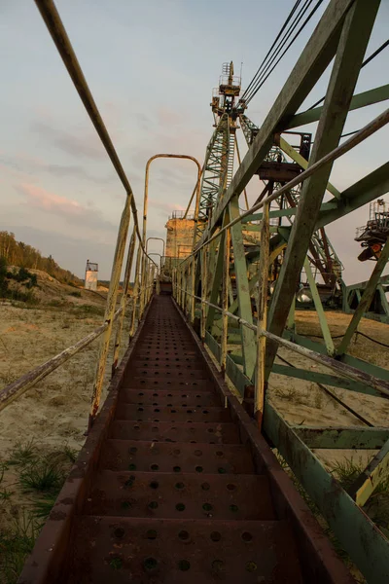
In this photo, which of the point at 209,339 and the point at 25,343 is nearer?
the point at 209,339

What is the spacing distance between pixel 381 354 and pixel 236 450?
853 cm

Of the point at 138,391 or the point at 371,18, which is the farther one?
the point at 138,391

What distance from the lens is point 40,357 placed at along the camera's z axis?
6605 millimetres

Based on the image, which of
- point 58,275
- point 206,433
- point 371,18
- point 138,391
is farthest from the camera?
point 58,275

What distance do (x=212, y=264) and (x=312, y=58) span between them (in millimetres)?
3684

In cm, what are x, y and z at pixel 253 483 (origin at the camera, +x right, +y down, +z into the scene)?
(29, 96, 176)

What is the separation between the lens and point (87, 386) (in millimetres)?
5074

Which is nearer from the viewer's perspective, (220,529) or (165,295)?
(220,529)

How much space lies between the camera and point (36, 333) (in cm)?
869

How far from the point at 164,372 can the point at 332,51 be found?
322 cm

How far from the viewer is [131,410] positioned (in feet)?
9.36

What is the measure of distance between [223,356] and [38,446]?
188cm

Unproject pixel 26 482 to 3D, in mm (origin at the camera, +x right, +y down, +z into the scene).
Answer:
(-1193, 1352, 2506)

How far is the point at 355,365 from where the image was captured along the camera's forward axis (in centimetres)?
430

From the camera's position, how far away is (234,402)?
106 inches

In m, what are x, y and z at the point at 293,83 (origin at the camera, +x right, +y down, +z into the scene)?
(0.67, -1.41, 2.39)

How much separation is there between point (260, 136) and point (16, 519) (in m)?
3.27

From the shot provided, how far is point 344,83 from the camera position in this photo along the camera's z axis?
192 cm

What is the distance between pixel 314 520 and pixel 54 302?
57.7ft

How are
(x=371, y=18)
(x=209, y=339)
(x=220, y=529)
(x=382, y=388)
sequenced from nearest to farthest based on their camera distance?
(x=382, y=388)
(x=220, y=529)
(x=371, y=18)
(x=209, y=339)

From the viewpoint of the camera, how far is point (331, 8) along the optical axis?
1.95m

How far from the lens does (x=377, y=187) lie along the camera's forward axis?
2.80 m
